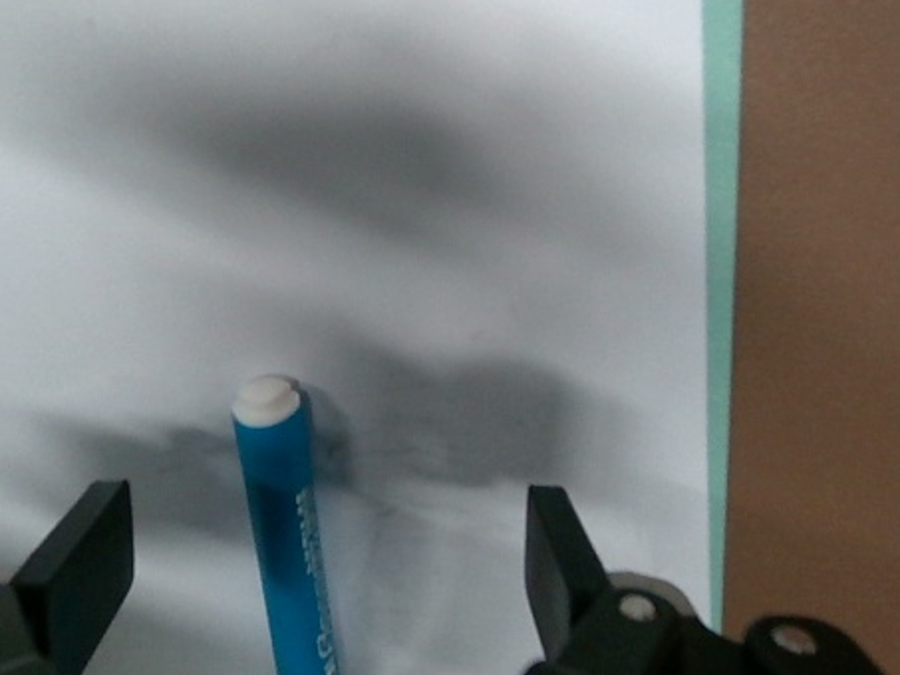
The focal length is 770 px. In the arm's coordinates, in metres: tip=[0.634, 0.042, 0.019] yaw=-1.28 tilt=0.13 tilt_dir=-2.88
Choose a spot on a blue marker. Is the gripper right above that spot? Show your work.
Blue marker: pixel (287, 539)
Spot straight below the gripper: (340, 462)
Error right in the picture ≈ -0.012 m
Error up in the picture ≈ -0.011 m
Picture right, in the arm's axes = (cos(yaw), sin(yaw)) = (cos(-1.28), sin(-1.28)) = (0.287, -0.958)
Picture up, in the arm's axes = (-sin(yaw), cos(yaw)) = (0.958, 0.287)
Move = error right × picture right + error up × picture up = -0.012 × (0.287, -0.958) + (-0.011) × (0.958, 0.287) = (-0.014, 0.008) m
New position = tip + move = (0.634, 0.042) + (-0.014, 0.008) = (0.620, 0.050) m
Length of the move = √((-0.014)² + 0.008²) = 0.016 m
Lined up (within 0.02 m)? 0.016 < 0.02, so yes
